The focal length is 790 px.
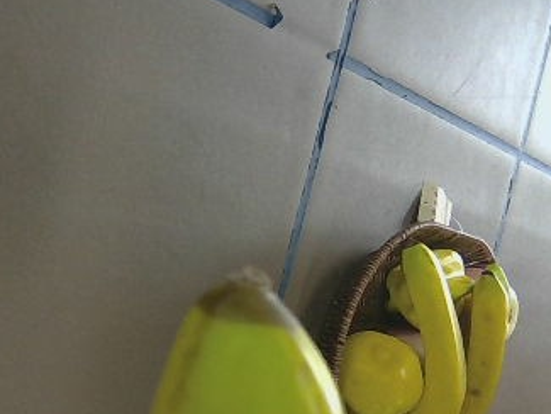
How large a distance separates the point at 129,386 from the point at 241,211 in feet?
0.494

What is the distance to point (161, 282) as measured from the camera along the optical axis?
0.532 m

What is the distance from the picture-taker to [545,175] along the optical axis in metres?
1.045

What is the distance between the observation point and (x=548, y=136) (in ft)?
3.362

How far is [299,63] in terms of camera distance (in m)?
0.605

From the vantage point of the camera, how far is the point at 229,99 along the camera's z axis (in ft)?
1.809

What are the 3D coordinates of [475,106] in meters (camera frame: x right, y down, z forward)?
(0.206, -0.105, 0.853)

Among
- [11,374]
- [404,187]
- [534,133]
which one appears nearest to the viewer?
[11,374]

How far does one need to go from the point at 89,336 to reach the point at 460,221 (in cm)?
50.3

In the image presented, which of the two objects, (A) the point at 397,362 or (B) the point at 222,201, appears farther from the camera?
(A) the point at 397,362

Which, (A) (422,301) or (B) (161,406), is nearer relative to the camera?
(B) (161,406)

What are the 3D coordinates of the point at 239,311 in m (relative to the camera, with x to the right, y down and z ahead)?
(-0.006, 0.016, 0.124)

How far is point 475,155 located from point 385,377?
0.319 m

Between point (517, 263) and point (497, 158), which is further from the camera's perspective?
point (517, 263)

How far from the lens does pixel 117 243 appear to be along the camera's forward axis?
1.619 feet

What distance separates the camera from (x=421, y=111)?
76.5cm

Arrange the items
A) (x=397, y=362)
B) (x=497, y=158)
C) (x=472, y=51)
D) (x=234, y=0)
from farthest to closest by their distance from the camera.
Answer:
(x=497, y=158) → (x=472, y=51) → (x=397, y=362) → (x=234, y=0)

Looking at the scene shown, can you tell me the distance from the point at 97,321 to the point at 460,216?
0.494 m

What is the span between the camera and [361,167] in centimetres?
70.1

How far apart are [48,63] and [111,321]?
0.567 feet

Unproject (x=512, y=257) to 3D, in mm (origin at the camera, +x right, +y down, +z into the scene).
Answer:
(288, 61, 1012)

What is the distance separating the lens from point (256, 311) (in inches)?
4.89

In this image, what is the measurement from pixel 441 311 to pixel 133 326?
0.277 metres
